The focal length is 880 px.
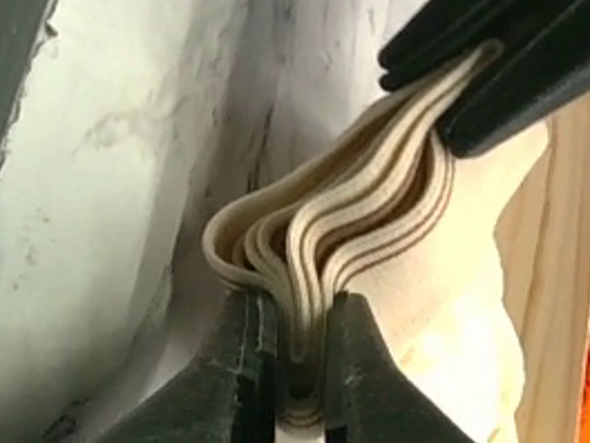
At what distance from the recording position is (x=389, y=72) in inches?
5.90

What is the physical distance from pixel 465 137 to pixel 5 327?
0.077 m

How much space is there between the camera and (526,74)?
13.6cm

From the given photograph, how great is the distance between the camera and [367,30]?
22.8 centimetres

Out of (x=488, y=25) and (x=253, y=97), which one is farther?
(x=253, y=97)

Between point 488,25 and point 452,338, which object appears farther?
point 452,338

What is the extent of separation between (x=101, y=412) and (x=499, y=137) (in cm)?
7.7

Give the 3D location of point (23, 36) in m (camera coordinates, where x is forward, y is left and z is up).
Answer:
(0.116, 0.035, 0.024)

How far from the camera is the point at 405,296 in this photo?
0.521 feet

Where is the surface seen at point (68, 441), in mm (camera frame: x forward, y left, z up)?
(129, 33, -32)

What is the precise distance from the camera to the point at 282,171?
0.615 feet

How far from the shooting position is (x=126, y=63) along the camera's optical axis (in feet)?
0.441

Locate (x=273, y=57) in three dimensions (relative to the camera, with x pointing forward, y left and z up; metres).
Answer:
(0.179, 0.004, 0.034)

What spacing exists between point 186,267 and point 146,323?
1.4 centimetres

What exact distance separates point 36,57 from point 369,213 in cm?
6.0

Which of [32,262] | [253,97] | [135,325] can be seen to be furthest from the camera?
[253,97]

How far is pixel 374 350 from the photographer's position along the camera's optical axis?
113 mm

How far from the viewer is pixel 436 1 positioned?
0.142 metres

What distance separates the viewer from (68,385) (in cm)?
12.8

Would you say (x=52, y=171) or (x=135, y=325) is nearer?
(x=52, y=171)

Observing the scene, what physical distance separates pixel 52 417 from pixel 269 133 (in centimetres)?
7.7

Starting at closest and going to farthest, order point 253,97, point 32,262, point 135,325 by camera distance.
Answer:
point 32,262 < point 135,325 < point 253,97

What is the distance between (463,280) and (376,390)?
2.90 inches
